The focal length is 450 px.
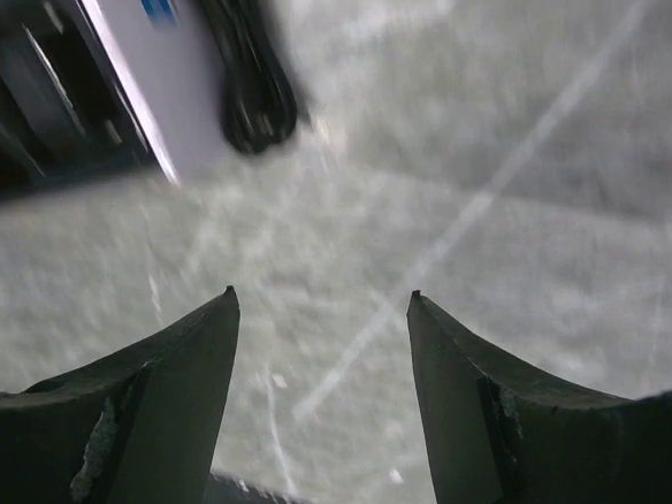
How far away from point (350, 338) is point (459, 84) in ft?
0.481

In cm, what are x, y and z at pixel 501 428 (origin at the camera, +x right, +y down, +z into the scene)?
(2.3, 2.5, 6.4)

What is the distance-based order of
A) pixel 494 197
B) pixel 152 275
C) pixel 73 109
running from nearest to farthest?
pixel 73 109 < pixel 494 197 < pixel 152 275

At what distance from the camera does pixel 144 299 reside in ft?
0.946

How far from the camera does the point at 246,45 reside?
0.582 ft

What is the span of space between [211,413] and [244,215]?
5.17 inches

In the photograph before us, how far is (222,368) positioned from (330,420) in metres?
0.189

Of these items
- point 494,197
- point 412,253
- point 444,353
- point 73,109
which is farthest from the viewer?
point 412,253

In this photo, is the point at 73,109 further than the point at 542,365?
No

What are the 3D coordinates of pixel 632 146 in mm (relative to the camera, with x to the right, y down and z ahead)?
(111, -40, 168)

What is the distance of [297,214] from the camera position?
22.4cm

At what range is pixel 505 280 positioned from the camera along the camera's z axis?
211mm

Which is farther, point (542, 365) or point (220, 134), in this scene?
point (542, 365)

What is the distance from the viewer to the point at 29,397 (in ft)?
0.218

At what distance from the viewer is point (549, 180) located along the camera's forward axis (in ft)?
0.599

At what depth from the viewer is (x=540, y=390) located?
0.073 metres

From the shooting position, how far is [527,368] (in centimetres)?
8.7

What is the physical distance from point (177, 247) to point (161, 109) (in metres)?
0.118

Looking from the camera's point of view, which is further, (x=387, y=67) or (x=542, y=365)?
(x=542, y=365)

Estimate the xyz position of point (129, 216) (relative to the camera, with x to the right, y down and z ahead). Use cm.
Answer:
(-11.7, -2.0, 25.5)

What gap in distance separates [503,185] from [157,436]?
0.160 metres

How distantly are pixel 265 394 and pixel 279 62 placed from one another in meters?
0.211

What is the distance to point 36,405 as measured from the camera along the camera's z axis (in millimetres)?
56
